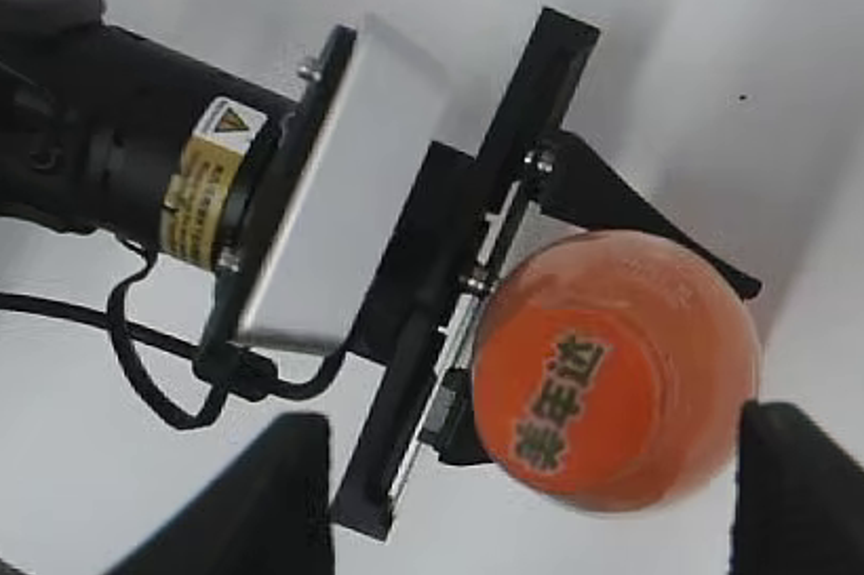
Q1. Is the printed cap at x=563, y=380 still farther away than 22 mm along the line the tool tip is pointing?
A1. Yes

